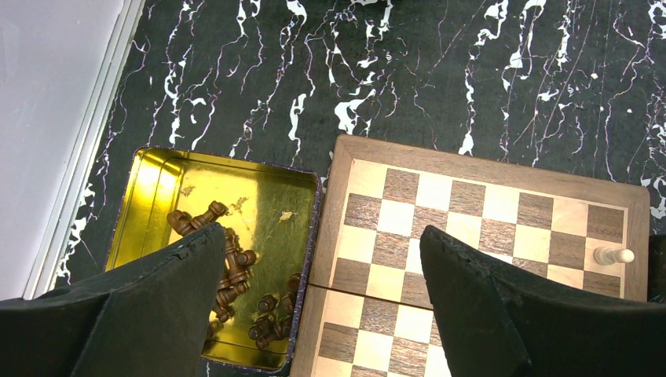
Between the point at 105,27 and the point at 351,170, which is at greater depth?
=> point at 105,27
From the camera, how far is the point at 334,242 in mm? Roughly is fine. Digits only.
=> 308
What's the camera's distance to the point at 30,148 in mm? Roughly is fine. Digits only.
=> 348
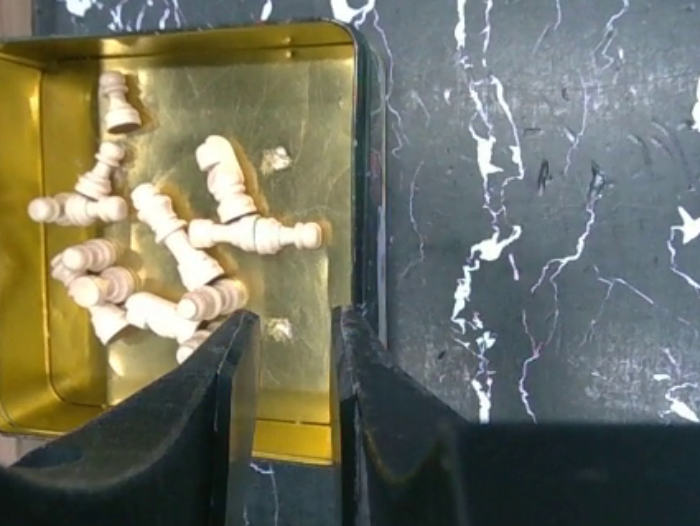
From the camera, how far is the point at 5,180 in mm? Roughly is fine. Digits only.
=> 319
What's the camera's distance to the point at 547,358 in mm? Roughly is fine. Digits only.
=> 307
